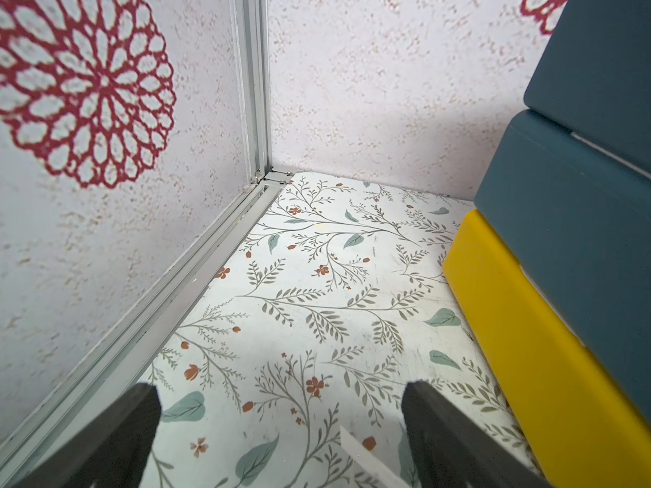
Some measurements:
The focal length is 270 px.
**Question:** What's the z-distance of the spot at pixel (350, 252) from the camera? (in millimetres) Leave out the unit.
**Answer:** 313

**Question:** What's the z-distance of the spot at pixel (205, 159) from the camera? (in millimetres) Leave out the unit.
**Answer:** 354

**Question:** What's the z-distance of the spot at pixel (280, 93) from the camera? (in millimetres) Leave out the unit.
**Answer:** 430

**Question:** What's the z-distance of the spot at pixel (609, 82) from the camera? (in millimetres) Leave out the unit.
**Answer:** 152

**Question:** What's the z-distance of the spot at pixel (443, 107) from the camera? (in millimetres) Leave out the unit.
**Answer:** 387

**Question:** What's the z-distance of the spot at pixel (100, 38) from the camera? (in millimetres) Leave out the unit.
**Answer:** 197

